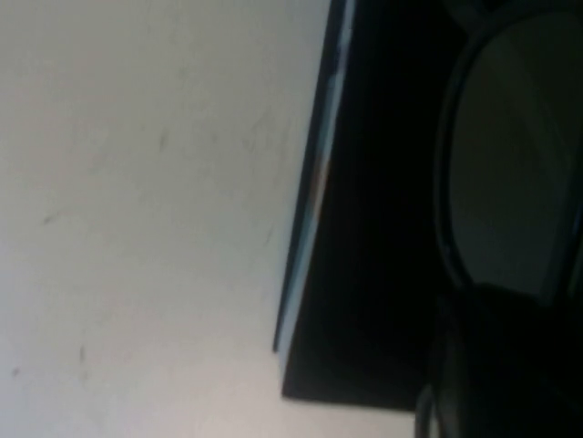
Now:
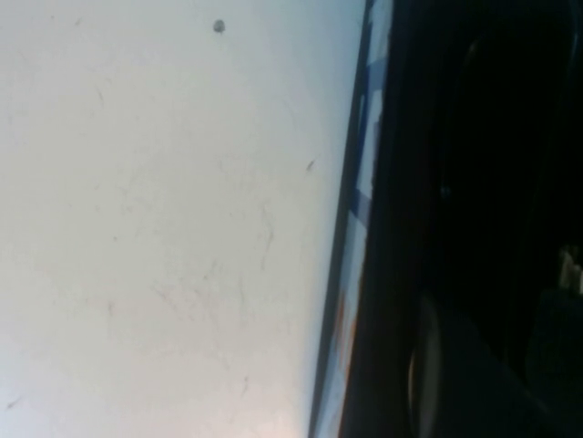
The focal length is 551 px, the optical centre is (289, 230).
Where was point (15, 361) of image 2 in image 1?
[61, 178]
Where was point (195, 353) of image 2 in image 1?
[228, 200]
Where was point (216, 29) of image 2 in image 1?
out of view
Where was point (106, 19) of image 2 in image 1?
out of view
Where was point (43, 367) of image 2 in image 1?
[87, 188]
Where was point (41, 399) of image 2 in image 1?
[79, 218]
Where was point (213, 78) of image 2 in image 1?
out of view
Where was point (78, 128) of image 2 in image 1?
out of view
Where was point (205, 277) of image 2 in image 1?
[250, 131]
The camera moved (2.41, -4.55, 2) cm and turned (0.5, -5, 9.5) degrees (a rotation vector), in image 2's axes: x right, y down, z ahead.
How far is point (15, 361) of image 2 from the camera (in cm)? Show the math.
In image 1: (61, 178)
Lens distortion: small
Without the rotation = (61, 178) rotated by (-0.5, 5, -9.5) degrees = (111, 218)
Shift in y = 218 − 361 = -143 px
Pixels from centre = 218 − 230 = -12 px
Depth = (focal length × move down − pixels from centre × move ahead) ÷ shift = (551 × (-4.55) − (-12) × 2) ÷ (-143) = (-2507.05 − (-24)) ÷ (-143) = -2483.05 ÷ (-143) = 17.4 cm
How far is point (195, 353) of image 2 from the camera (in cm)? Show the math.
In image 1: (228, 200)
Lens distortion: small
Without the rotation = (228, 200) rotated by (-0.5, 5, -9.5) degrees = (272, 211)
Shift in y = 211 − 353 = -142 px
Pixels from centre = 211 − 230 = -19 px
Depth = (focal length × move down − pixels from centre × move ahead) ÷ shift = (551 × (-4.55) − (-19) × 2) ÷ (-142) = (-2507.05 − (-38)) ÷ (-142) = -2469.05 ÷ (-142) = 17.4 cm
